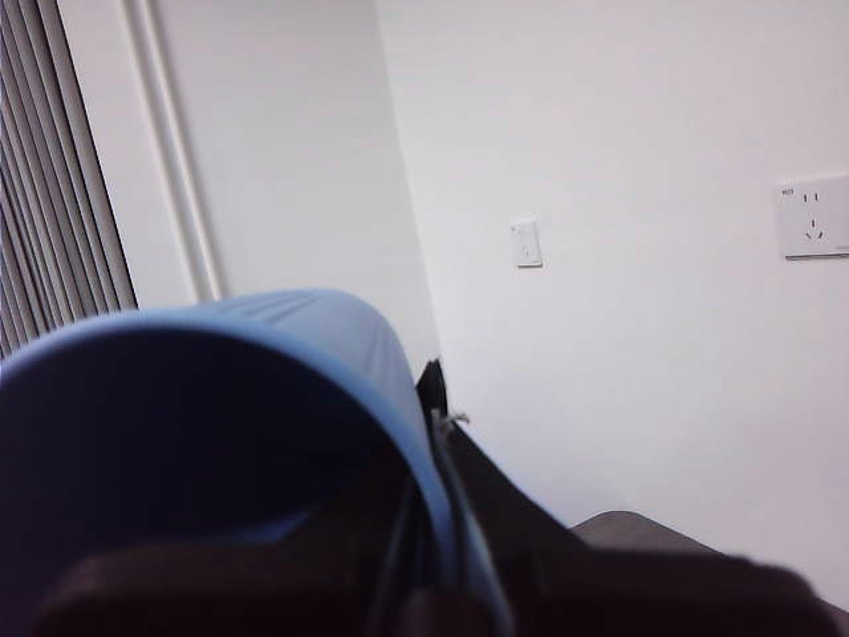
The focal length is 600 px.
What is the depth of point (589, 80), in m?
0.92
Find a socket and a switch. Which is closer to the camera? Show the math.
Socket: pixel (812, 218), depth: about 68.1 cm
Switch: pixel (525, 243), depth: about 112.3 cm
Compare the depths: 68.1 < 112.3
Closer to the camera: socket
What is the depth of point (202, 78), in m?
1.26
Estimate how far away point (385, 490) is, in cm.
9.5
